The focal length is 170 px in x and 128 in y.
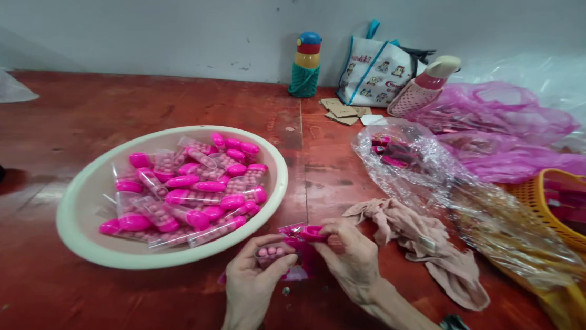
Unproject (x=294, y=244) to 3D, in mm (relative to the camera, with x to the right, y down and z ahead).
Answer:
(4, 181, 277)

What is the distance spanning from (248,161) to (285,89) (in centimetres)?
48.5

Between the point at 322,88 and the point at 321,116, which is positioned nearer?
the point at 321,116

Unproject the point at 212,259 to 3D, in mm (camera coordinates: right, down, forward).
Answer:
(-124, 195, 254)

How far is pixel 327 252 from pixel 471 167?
365mm

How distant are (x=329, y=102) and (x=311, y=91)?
79 millimetres

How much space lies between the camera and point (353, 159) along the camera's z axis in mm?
423

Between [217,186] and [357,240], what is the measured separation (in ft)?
0.716

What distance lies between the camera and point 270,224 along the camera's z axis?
0.302m

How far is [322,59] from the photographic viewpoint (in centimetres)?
60.6

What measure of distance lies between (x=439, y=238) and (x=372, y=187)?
0.157m

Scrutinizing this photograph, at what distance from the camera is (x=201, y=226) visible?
0.224 metres

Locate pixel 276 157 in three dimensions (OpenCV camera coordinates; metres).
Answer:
(-0.027, -0.017, 0.291)

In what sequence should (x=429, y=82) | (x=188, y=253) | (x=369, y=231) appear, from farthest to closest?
(x=429, y=82), (x=369, y=231), (x=188, y=253)

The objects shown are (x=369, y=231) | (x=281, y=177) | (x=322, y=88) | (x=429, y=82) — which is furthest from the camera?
(x=322, y=88)

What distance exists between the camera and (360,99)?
0.572 metres

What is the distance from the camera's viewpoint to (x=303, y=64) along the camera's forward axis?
51.4 cm

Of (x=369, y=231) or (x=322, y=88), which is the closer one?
(x=369, y=231)

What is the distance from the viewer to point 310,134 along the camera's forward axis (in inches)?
18.89

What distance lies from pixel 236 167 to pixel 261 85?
0.538 meters

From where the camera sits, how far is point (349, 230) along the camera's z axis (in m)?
0.190

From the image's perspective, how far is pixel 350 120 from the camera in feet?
1.722
